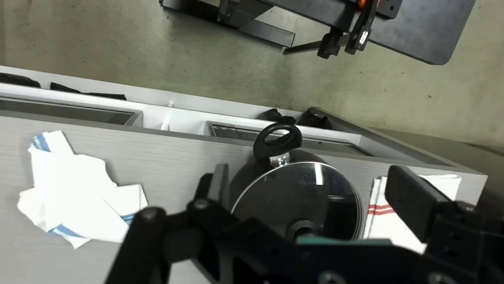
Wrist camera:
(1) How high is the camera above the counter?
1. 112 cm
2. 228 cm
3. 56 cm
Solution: 3
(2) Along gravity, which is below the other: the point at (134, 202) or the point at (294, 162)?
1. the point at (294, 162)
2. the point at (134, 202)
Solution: 2
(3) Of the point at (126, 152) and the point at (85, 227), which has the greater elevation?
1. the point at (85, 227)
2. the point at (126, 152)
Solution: 1
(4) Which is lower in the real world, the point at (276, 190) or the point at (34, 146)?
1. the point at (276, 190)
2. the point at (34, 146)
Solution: 2
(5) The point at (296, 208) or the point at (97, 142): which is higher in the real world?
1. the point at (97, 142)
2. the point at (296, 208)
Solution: 2
